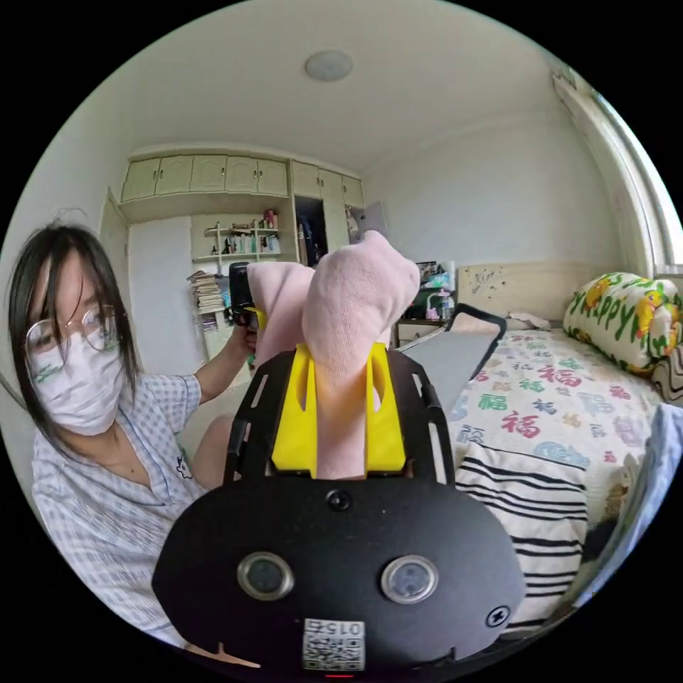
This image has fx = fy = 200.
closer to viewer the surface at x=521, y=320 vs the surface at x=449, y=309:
The surface at x=521, y=320
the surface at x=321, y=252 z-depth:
2.60 m
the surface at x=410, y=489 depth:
0.05 m
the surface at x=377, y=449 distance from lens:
0.06 m
